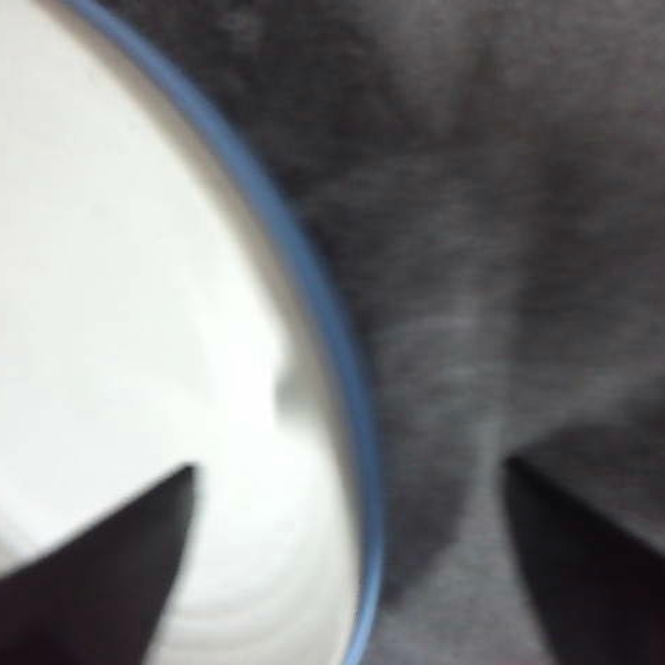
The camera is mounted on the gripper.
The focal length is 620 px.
fingertips to the white plate seen at x=78, y=277 = 6.6 cm to the left / 3.0 cm up / 4.1 cm forward.
